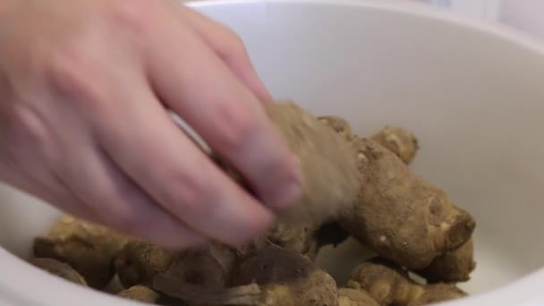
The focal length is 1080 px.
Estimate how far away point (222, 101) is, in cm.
32.9
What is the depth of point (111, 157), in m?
0.331
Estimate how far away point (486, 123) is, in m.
0.586
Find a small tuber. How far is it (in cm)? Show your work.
Pixel: (402, 210)
Edges: (353, 144), (446, 251)
Apparent size = sqrt((446 - 353)**2 + (251 - 144)**2) = 142 px
Real size ~ 6.5 cm
Distance from the camera = focal length * real size / apparent size = 1080 * 6.5 / 142 = 49.4 cm
